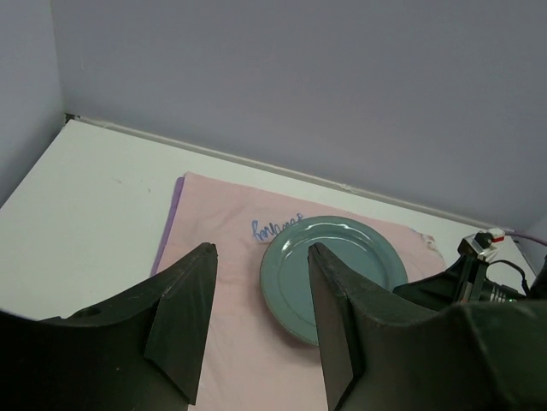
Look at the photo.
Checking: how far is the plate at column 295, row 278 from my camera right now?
The plate at column 295, row 278 sits about 548 mm away.
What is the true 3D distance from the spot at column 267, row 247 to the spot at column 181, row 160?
It's about 259 mm.
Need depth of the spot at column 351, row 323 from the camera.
72 mm or so.
